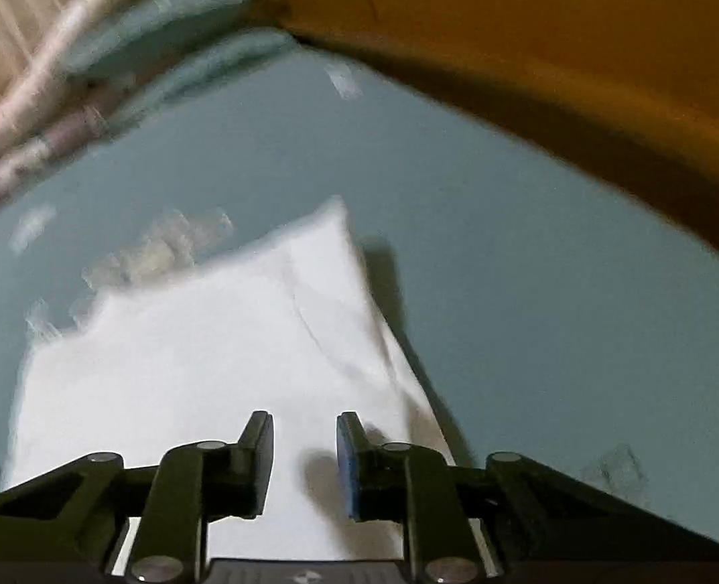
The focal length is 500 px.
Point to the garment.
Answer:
[204,372]

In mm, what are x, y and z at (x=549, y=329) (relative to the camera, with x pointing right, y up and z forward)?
(78, -15, 194)

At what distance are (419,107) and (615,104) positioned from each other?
0.187 metres

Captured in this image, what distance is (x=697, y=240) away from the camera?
197 millimetres

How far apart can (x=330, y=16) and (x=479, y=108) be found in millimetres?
337

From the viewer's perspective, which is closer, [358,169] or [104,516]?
[104,516]

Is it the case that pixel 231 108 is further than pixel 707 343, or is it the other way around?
pixel 231 108

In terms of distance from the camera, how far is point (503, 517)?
0.077m

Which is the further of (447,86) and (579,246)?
(447,86)

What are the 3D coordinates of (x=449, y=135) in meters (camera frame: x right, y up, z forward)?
(0.065, 0.110, 0.336)

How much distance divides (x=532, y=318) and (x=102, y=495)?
6.86 inches

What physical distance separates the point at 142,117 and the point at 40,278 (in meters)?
0.390

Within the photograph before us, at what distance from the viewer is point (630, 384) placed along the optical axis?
16.2cm

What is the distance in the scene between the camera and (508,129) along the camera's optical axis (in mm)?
322

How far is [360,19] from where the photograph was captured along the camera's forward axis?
0.507 m

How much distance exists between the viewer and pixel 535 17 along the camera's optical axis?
0.876 feet

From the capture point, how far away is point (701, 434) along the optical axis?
0.137 meters

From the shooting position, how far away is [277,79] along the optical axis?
0.573 m
